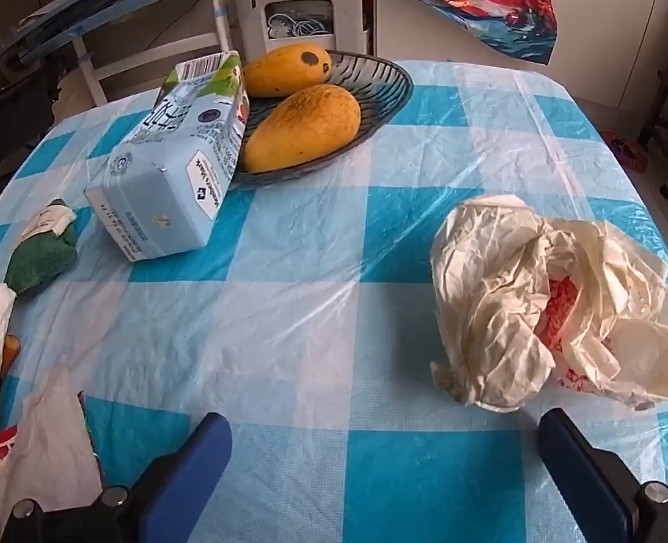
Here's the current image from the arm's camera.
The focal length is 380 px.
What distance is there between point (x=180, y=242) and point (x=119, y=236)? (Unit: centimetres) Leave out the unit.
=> 2.8
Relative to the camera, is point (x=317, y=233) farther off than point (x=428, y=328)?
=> yes
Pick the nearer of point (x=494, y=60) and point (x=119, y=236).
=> point (x=119, y=236)
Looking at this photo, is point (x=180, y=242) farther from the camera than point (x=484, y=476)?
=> yes
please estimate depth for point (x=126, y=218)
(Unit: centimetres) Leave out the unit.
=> 13.4
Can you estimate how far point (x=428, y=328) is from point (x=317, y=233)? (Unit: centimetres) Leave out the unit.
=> 6.2
